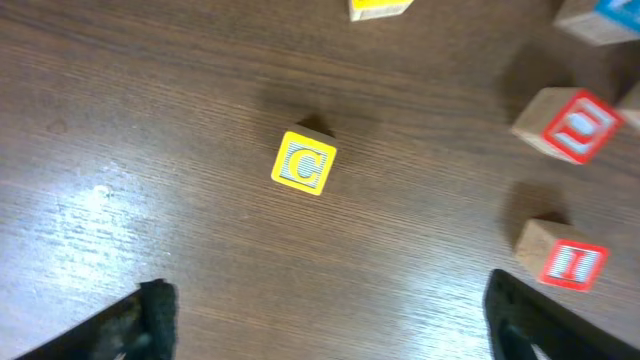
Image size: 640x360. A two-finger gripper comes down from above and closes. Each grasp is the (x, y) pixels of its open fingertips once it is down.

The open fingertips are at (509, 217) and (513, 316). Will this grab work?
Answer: No

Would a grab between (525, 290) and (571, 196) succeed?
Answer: Yes

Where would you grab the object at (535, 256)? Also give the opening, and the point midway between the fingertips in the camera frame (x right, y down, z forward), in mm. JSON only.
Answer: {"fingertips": [[533, 282], [565, 207]], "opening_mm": 55, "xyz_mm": [149, 43, 210]}

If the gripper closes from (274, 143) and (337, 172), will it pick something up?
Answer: Yes

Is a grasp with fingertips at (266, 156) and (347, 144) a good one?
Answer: Yes

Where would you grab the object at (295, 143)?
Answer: [[268, 140], [346, 169]]

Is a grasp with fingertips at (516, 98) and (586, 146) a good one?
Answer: Yes

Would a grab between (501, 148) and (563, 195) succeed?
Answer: No

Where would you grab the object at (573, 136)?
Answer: [[503, 84], [595, 163]]

